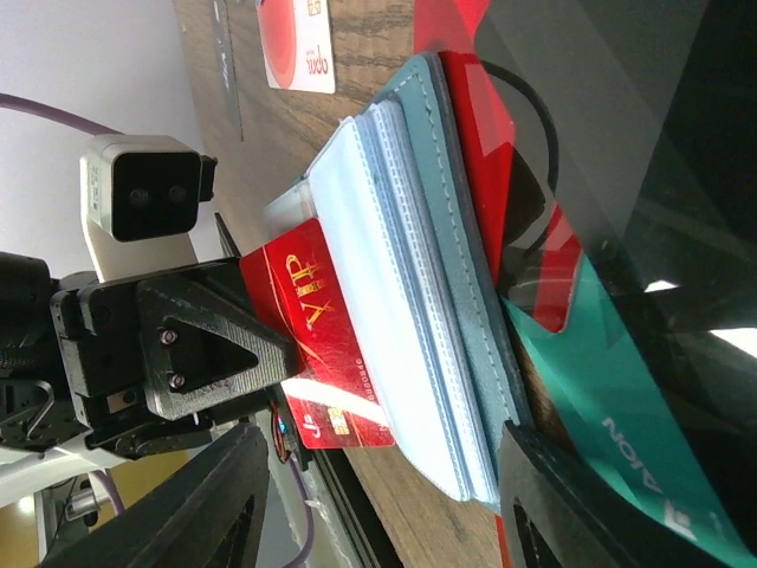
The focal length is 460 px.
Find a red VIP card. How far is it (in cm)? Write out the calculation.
Pixel: (290, 277)
Opposite edges: (277, 238), (349, 446)
Apparent size = √((349 − 277)² + (446 − 238)²) = 220 px
Physical size ≈ 8.4 cm
Distance from the camera = focal length × physical size / apparent size = 460 × 8.4 / 220 = 17.6 cm
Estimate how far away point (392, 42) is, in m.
0.109
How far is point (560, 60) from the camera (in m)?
0.065
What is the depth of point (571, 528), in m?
0.065
